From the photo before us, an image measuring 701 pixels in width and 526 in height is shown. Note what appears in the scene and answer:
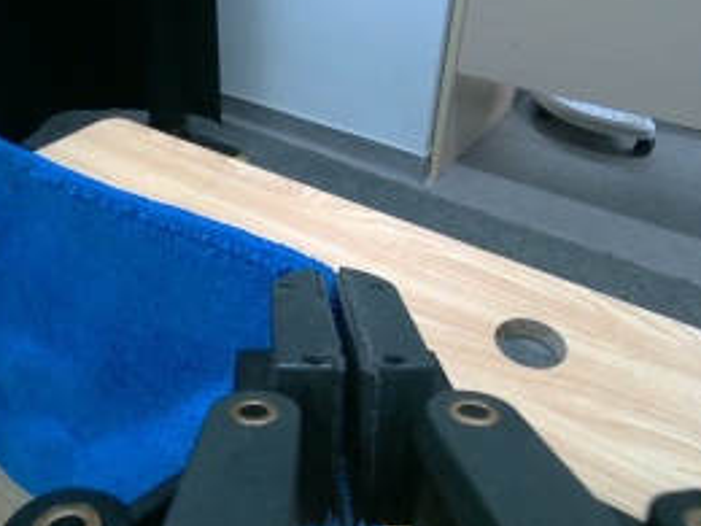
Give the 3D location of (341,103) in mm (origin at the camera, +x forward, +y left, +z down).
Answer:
(1780, 34, -476)

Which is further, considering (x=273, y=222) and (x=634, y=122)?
(x=634, y=122)

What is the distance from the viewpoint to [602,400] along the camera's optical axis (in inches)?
15.97

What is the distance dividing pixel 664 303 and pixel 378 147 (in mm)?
845

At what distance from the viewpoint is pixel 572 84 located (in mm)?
1446

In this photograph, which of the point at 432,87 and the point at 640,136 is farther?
the point at 640,136

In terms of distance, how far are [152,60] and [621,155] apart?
1437 mm

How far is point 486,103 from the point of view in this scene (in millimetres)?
1870

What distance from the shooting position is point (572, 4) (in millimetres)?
1353

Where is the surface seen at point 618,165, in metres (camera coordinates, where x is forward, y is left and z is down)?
(1.847, -0.782, -0.285)

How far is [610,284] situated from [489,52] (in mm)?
626

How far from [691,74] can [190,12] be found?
1.261m

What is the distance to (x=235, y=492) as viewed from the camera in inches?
2.15

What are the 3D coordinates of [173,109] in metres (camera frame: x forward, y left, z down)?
(1.763, 0.545, -0.474)

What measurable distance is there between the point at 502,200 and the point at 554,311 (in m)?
1.250

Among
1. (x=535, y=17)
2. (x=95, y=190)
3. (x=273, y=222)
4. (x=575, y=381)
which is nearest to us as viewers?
(x=95, y=190)

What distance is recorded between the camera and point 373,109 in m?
1.725

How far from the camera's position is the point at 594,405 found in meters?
0.402

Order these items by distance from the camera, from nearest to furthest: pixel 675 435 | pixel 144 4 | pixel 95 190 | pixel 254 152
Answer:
1. pixel 95 190
2. pixel 675 435
3. pixel 144 4
4. pixel 254 152

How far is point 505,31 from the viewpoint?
145.7cm

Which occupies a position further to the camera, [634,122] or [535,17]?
[634,122]

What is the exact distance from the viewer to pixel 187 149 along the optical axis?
2.113ft

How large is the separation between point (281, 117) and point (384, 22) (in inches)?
19.16
